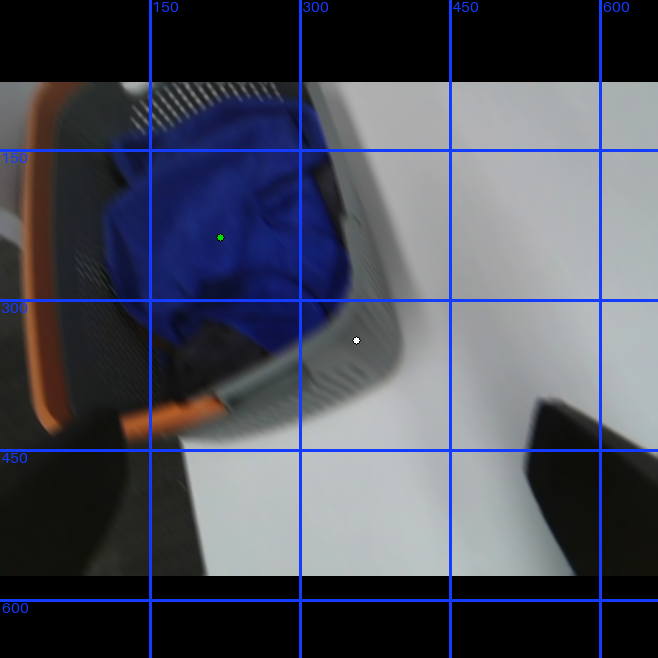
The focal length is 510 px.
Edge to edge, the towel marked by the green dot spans 22.2 cm.
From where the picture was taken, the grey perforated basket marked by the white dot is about 35.6 cm away.
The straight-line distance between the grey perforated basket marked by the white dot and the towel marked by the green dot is 22.9 cm.
